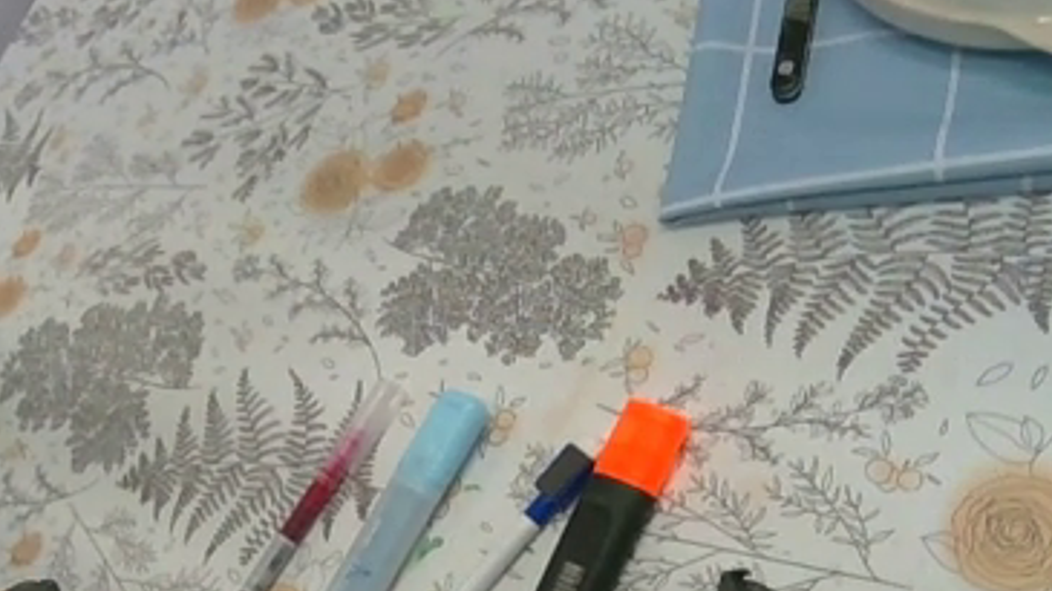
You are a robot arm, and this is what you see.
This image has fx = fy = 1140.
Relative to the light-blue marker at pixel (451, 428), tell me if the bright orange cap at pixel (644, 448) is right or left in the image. right
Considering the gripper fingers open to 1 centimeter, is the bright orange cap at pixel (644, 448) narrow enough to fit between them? no
